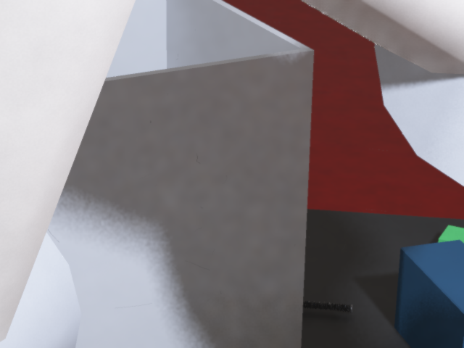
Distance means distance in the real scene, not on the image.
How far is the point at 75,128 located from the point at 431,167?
258.9cm

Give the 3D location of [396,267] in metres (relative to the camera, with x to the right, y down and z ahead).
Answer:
(0.126, 0.071, 0.924)

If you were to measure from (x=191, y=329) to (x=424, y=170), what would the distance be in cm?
227.0

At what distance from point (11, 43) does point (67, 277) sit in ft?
0.556

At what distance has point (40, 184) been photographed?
0.432m

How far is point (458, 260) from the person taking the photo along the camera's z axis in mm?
798

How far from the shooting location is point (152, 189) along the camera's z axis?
681mm

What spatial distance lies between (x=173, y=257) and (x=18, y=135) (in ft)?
0.996

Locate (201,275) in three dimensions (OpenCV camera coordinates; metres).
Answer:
(-0.018, 0.060, 0.719)

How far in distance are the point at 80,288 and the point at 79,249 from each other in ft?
0.081

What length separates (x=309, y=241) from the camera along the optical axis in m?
0.963

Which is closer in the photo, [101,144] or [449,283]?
[101,144]

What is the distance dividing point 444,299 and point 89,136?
0.841 ft

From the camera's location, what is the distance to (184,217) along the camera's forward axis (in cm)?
69.8

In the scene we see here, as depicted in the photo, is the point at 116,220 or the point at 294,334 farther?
the point at 294,334

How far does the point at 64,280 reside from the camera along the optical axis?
20.90 inches

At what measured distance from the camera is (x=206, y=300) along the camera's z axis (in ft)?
2.387

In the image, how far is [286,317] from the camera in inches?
29.99

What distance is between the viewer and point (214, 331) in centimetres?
73.9

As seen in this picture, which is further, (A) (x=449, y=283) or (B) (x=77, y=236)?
(A) (x=449, y=283)

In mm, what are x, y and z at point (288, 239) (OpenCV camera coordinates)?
(35, 40, 740)
